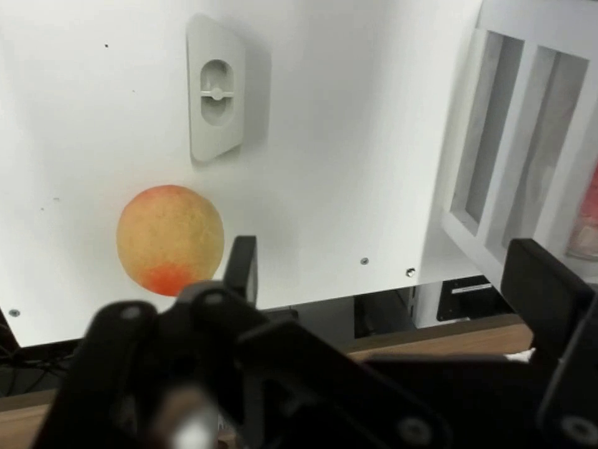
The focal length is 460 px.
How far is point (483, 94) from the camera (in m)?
0.34
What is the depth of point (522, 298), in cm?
14.8
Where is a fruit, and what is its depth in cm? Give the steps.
Location: (170, 231)
Endpoints: (121, 263), (218, 213)
Size in pixels = √((218 - 121)² + (263 - 213)²) = 109 px
Real size ≈ 7.1 cm
Depth = focal length · real size / size in pixels = 460 · 7.1 / 109 = 30.0 cm
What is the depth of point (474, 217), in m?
0.38
